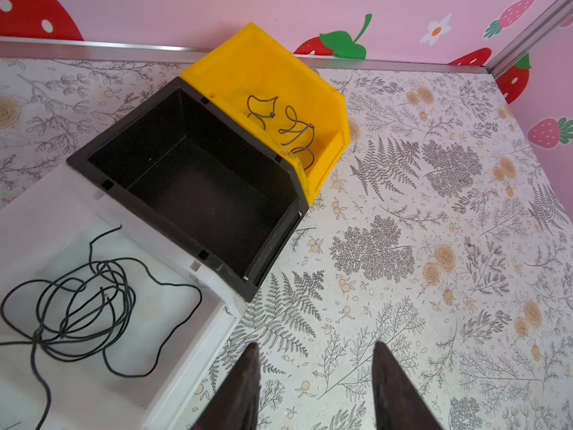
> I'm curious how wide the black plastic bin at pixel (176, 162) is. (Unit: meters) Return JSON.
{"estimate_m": 0.117}
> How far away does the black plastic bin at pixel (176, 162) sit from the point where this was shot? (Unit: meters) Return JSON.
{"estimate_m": 0.311}
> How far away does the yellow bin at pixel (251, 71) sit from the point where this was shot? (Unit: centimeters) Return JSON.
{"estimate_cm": 35.3}
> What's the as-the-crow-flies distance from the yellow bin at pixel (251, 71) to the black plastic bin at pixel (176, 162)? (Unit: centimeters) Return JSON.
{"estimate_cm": 14.7}
